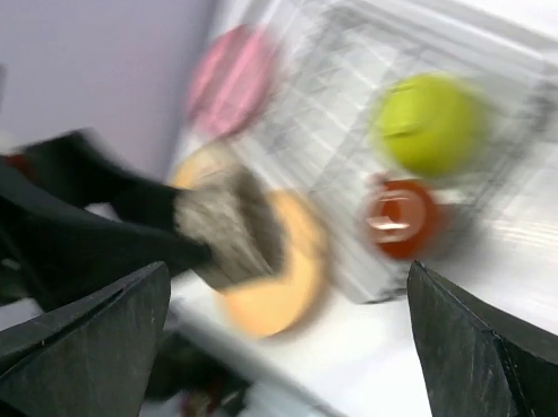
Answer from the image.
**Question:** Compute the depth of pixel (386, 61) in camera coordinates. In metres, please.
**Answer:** Approximately 0.566 m.

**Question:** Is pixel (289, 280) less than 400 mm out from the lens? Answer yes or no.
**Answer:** No.

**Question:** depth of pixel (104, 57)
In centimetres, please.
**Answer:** Approximately 77.3 cm.

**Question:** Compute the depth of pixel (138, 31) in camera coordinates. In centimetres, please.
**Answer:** Approximately 80.2 cm.

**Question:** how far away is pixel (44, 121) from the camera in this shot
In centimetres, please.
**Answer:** Approximately 72.9 cm.

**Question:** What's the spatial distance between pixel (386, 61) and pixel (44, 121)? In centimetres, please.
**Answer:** Approximately 54.0 cm.

